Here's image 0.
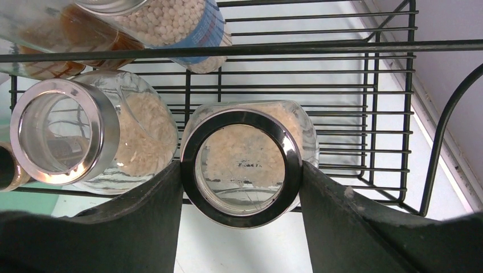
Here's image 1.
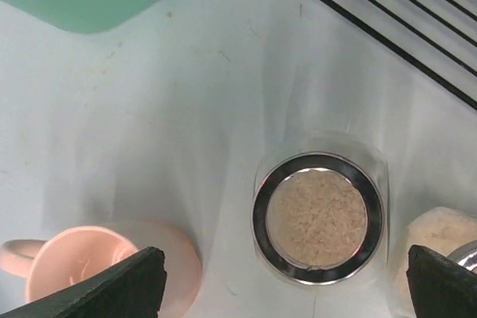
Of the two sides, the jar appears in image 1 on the right.
